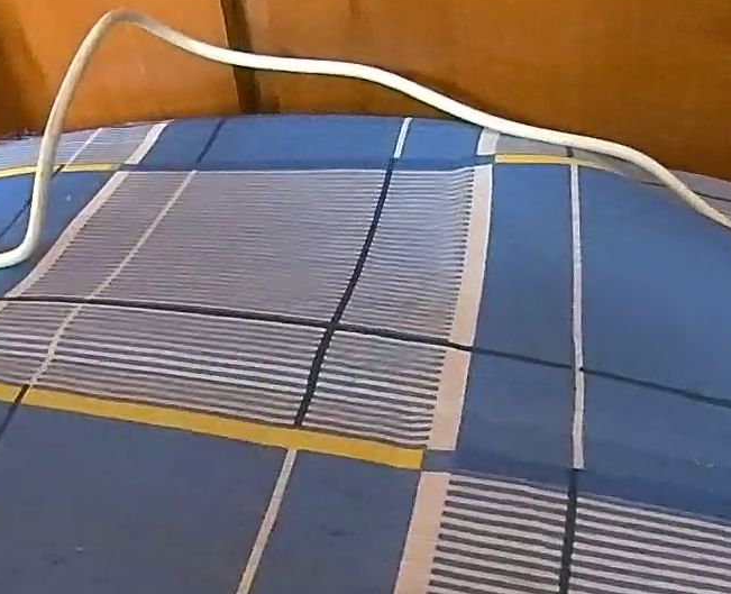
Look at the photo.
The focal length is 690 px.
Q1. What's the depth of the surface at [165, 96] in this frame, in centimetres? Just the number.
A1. 39.1

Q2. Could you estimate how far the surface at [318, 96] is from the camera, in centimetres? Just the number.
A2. 36.7

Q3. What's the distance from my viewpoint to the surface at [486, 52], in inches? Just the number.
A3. 13.4

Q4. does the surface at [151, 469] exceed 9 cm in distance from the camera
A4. Yes

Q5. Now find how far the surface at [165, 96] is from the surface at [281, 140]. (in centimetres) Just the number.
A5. 10.6

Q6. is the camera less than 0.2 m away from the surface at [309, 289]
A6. No

